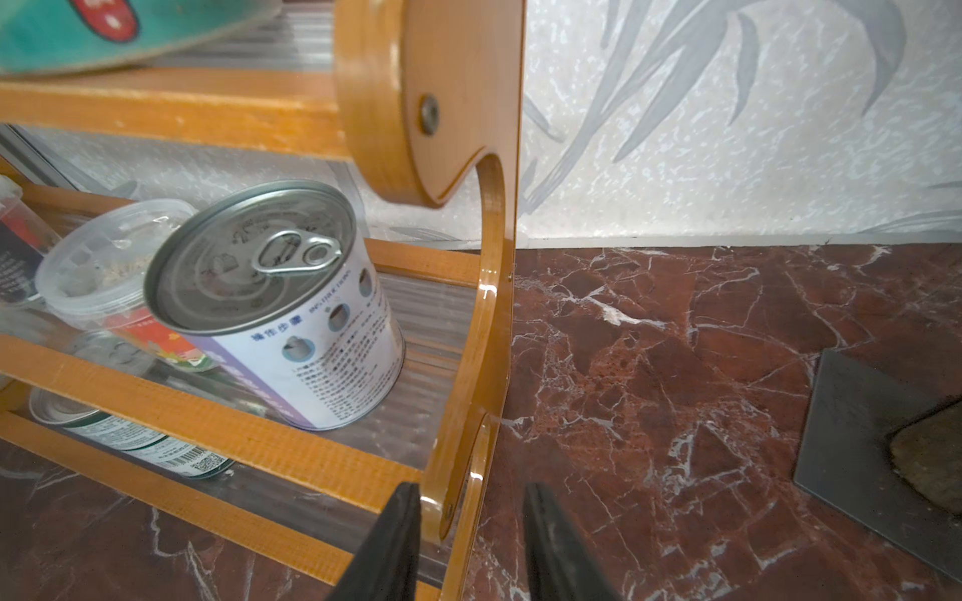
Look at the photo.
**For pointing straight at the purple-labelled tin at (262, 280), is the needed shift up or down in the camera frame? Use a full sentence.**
Seen from the hand camera, aiming at the purple-labelled tin at (262, 280) calls for a shift up.

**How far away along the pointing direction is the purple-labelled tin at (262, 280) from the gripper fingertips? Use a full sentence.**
Projected onto the approach axis, the distance from the fingertips to the purple-labelled tin at (262, 280) comes to 1.9 in.

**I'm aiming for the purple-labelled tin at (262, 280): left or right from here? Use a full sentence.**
The purple-labelled tin at (262, 280) is positioned to the gripper's left.

